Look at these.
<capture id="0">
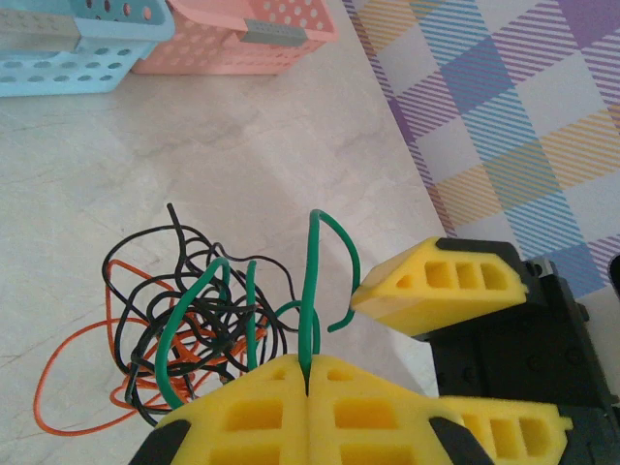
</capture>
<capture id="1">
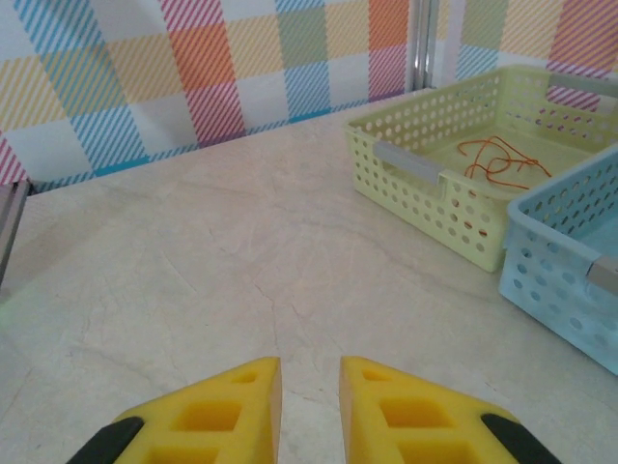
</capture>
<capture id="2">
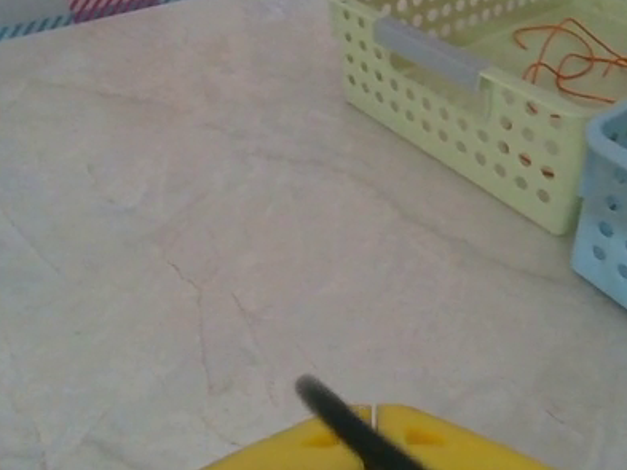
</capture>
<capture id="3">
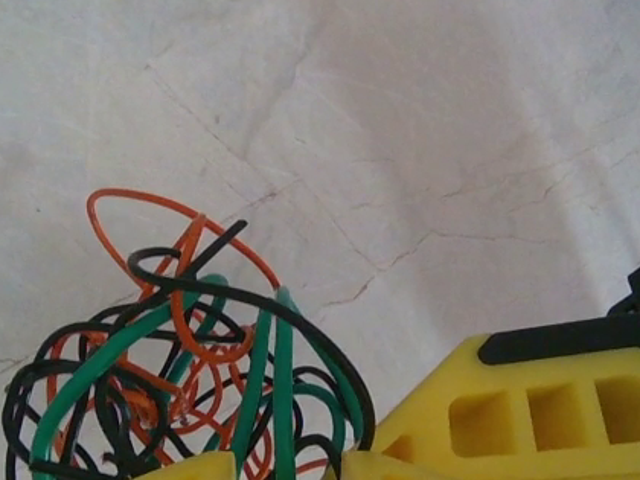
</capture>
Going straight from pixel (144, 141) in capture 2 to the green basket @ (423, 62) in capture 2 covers 19.5 centimeters.
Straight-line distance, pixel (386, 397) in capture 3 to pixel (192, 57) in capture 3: 14.5 centimeters.
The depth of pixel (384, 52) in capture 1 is 72.3 centimeters.
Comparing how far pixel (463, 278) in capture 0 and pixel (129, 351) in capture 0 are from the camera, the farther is pixel (129, 351) in capture 0.
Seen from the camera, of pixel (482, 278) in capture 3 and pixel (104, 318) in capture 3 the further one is pixel (482, 278) in capture 3.
